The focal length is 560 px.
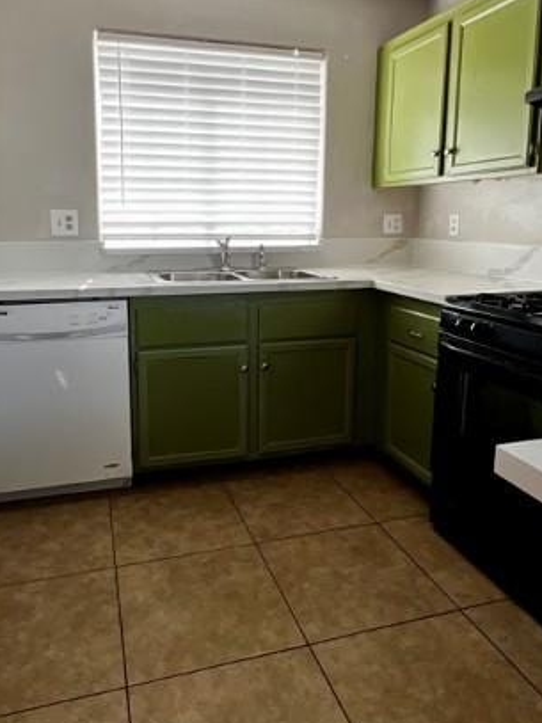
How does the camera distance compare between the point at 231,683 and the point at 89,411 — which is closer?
the point at 231,683

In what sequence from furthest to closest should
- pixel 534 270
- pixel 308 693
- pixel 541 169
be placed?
pixel 534 270 > pixel 541 169 > pixel 308 693

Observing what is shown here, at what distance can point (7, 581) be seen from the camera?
6.35 ft

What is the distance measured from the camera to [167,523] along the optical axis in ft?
7.58

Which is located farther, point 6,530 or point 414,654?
point 6,530

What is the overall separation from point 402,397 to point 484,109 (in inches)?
49.6

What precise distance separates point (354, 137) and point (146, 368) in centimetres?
173

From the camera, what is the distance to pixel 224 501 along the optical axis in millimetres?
2482

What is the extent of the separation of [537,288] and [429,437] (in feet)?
2.53

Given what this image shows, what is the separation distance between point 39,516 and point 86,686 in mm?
933

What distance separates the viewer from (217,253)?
291 centimetres

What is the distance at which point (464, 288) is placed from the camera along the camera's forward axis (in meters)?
2.41

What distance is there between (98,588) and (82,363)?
853mm

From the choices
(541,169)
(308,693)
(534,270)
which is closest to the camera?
(308,693)

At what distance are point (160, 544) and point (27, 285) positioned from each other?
1151 mm

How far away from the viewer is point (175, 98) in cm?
268

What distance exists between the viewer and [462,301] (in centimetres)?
204

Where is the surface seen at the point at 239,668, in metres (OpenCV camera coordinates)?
(-0.09, 0.82, 1.62)

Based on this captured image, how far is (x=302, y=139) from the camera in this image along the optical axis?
295cm

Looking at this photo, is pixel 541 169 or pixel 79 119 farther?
pixel 79 119

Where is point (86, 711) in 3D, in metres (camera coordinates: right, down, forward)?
(-0.46, 0.86, 1.48)

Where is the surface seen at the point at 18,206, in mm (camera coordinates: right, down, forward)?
(-1188, -737, 2539)

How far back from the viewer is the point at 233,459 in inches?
104
